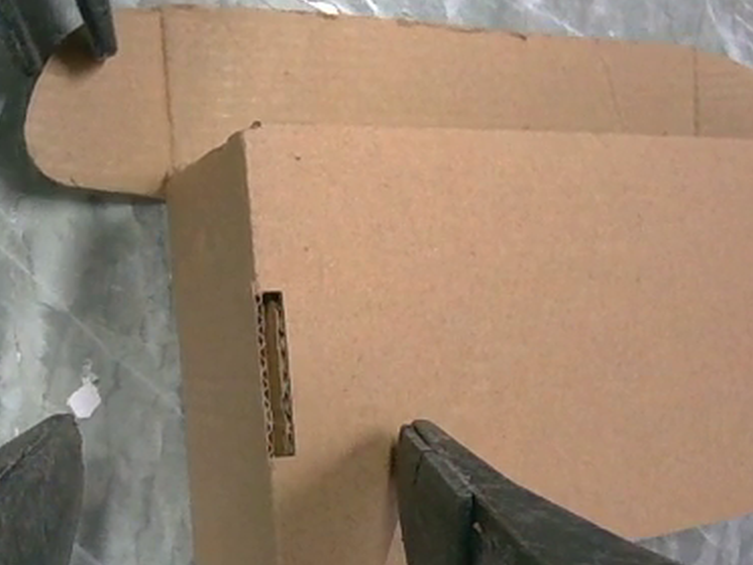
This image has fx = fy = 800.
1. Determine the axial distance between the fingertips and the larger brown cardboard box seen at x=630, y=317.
33 millimetres
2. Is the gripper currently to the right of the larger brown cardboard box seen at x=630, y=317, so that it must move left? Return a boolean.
false
